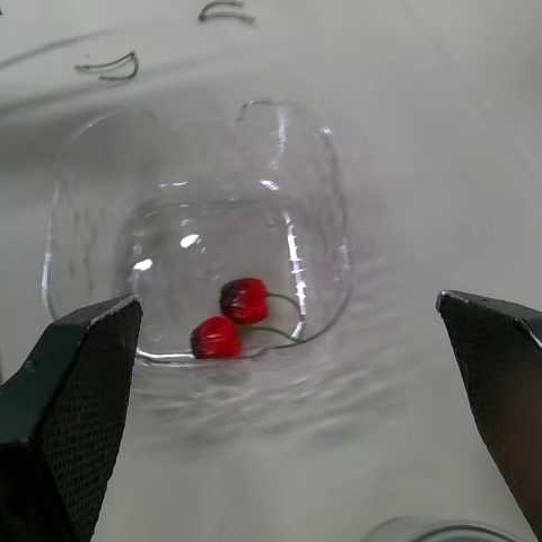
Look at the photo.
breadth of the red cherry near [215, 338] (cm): 2.7
